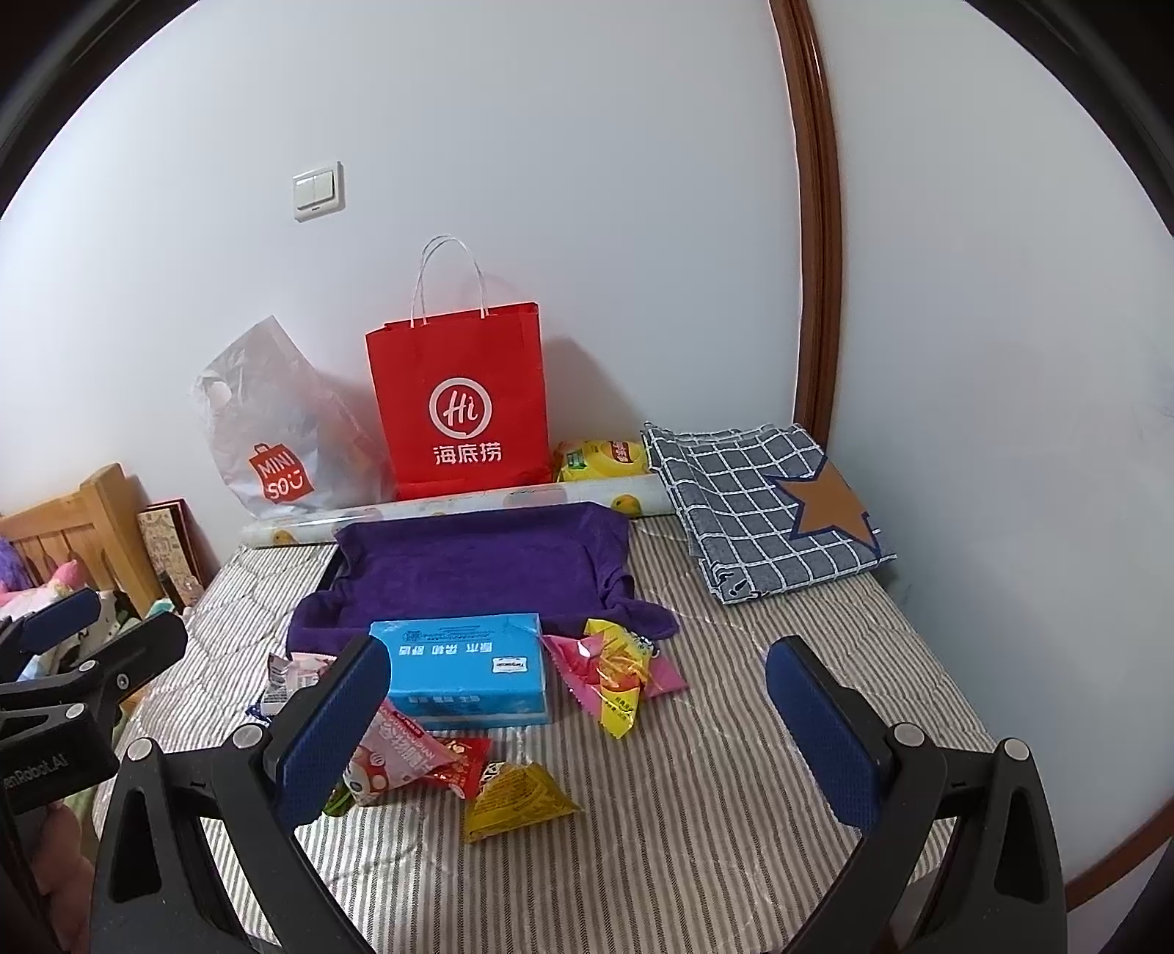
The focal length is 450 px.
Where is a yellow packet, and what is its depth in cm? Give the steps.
Location: (625, 657)
Edge pixels: (599, 679), (648, 670)
Span in pixels = sqrt((648 - 599)^2 + (679 - 670)^2) = 50 px
Actual span: about 3.8 cm
Depth = focal length * actual span / span in pixels = 450 * 3.8 / 50 = 34.2 cm
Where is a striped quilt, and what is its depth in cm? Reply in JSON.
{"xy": [706, 842], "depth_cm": 23.9}
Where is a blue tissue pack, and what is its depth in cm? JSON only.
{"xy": [467, 671], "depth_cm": 31.9}
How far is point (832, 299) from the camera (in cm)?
59.5
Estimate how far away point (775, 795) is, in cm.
26.1
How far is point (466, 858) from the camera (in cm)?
23.4
